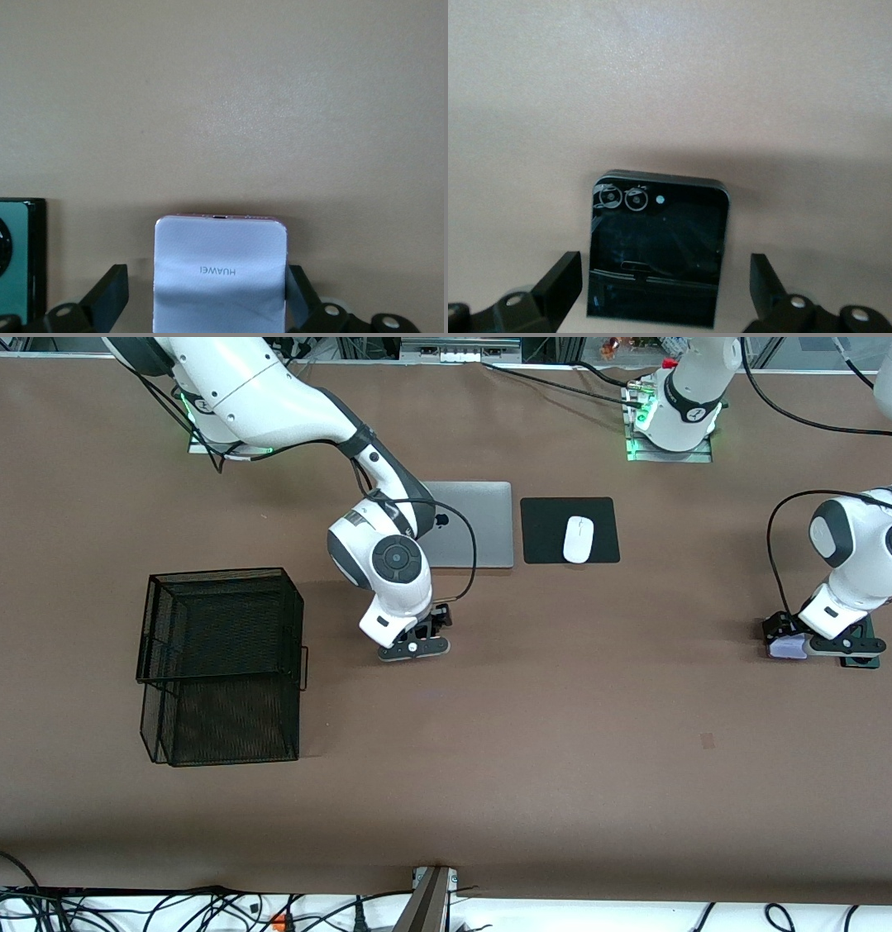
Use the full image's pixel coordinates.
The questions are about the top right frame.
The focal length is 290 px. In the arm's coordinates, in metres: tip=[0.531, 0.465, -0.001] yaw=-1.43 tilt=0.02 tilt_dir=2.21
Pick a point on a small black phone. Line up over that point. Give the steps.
Small black phone: pixel (658, 255)
Where the gripper would land: (668, 260)
Error right in the picture ≈ -0.004 m
Error up in the picture ≈ 0.010 m
Picture right, in the arm's axes = (cos(yaw), sin(yaw)) = (cos(-1.43), sin(-1.43)) = (0.140, -0.990)
Picture up, in the arm's axes = (-sin(yaw), cos(yaw)) = (0.990, 0.140)
Move = error right × picture right + error up × picture up = -0.004 × (0.140, -0.990) + 0.010 × (0.990, 0.140) = (0.009, 0.005) m
Goal = tip + move = (0.531, 0.465) + (0.009, 0.005) = (0.540, 0.470) m
Length of the move = √(0.009² + 0.005²) = 0.010 m
Lined up before moving (within 0.02 m)? 0.010 < 0.02, so yes
